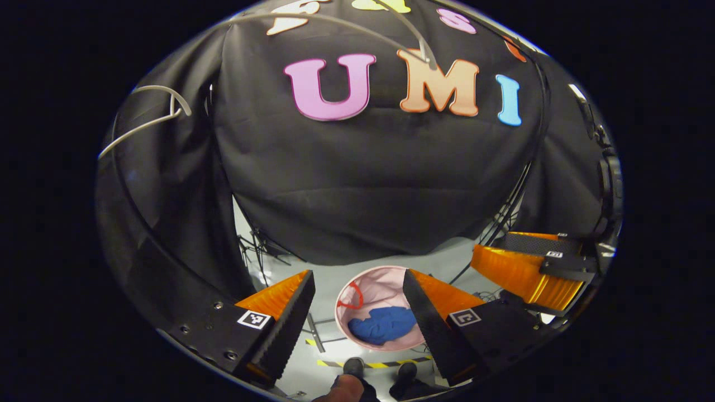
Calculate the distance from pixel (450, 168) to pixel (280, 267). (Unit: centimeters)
117.4 centimeters

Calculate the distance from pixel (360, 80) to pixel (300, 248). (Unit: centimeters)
92.5 centimeters

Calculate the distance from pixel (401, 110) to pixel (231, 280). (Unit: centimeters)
102.2 centimeters

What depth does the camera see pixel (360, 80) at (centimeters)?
43.5 centimeters

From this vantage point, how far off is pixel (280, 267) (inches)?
41.5 inches

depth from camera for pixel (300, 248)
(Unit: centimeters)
92.2 centimeters

